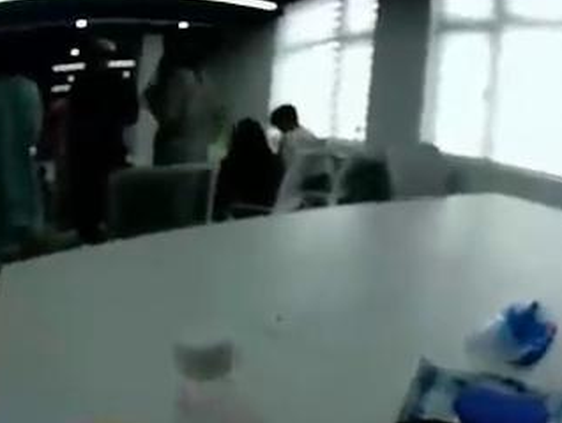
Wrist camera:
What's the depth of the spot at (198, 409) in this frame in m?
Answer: 0.16 meters
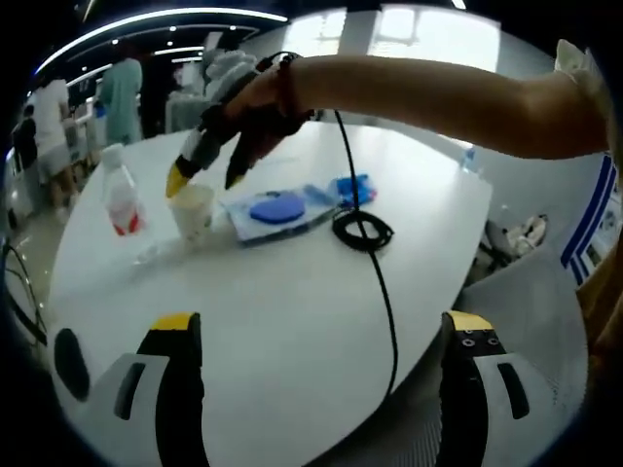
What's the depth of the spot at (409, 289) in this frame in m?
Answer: 0.29 meters
